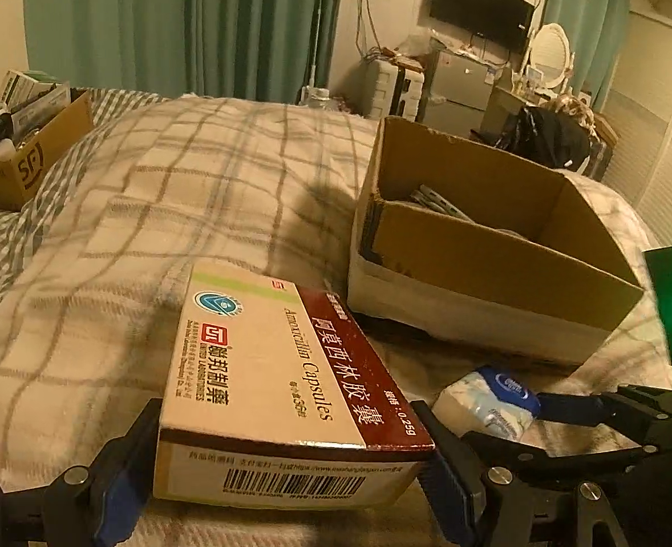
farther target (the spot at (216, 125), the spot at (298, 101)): the spot at (298, 101)
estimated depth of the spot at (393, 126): 31.9 cm
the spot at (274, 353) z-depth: 10.6 cm
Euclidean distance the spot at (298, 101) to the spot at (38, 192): 216.1 cm
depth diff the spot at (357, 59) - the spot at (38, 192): 169.7 cm
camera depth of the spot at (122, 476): 6.0 cm
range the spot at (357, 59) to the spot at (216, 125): 208.3 cm
